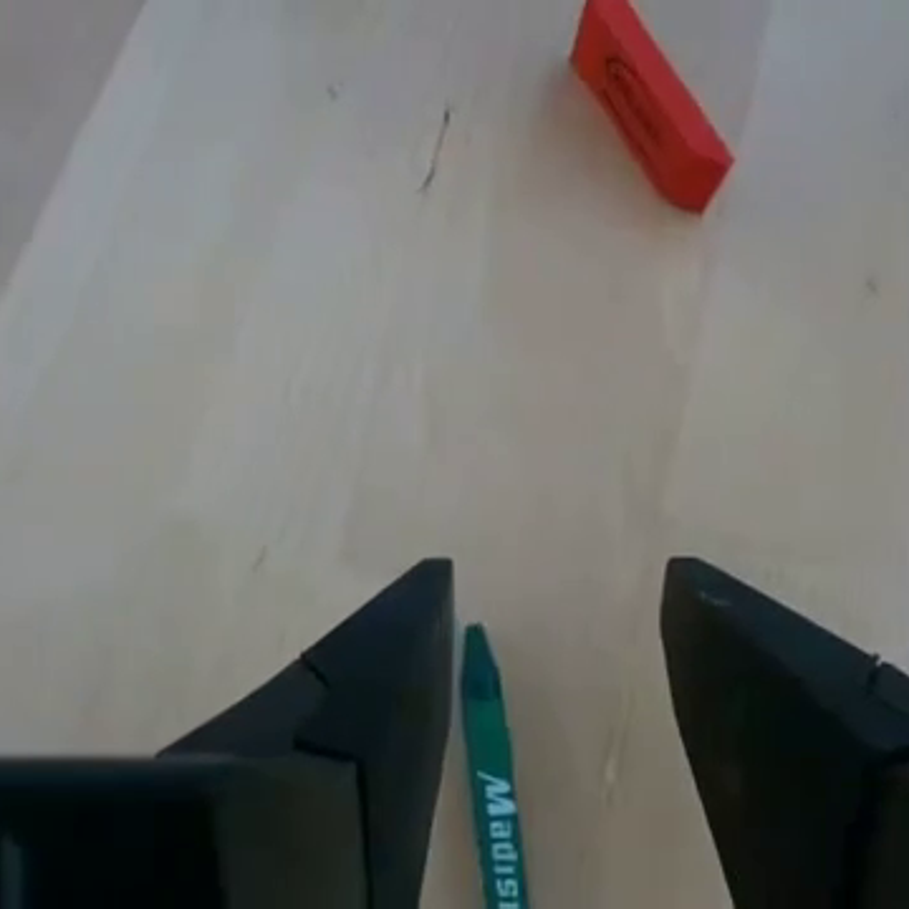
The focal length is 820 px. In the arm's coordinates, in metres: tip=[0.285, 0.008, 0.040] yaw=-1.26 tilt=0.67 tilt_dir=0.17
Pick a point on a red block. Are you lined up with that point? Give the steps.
Red block: pixel (619, 64)
Going straight down, the gripper lands at: (512, 639)
Offset right in the picture ≈ 0.022 m
Offset up in the picture ≈ 0.119 m
Picture right, in the arm's axes = (cos(yaw), sin(yaw)) = (cos(-1.26), sin(-1.26)) = (0.306, -0.952)
Picture up, in the arm's axes = (-sin(yaw), cos(yaw)) = (0.952, 0.306)
Move = offset right × picture right + offset up × picture up = 0.022 × (0.306, -0.952) + 0.119 × (0.952, 0.306) = (0.120, 0.015) m
Goal = tip + move = (0.285, 0.008) + (0.120, 0.015) = (0.405, 0.023) m
Length of the move = √(0.120² + 0.015²) = 0.121 m
Lined up (within 0.02 m)? 0.121 ≥ 0.02, so no
